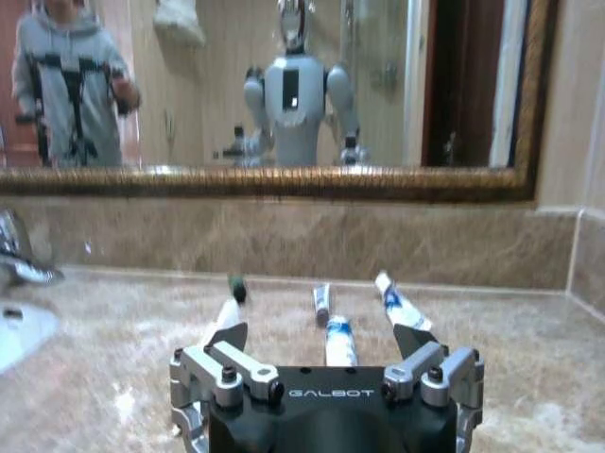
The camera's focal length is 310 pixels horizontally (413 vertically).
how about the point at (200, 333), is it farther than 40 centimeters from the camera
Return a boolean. true
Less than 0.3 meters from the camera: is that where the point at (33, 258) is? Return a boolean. false
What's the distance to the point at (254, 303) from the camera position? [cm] 58 centimeters
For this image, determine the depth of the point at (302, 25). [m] 1.30 meters
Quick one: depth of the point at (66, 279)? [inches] 27 inches
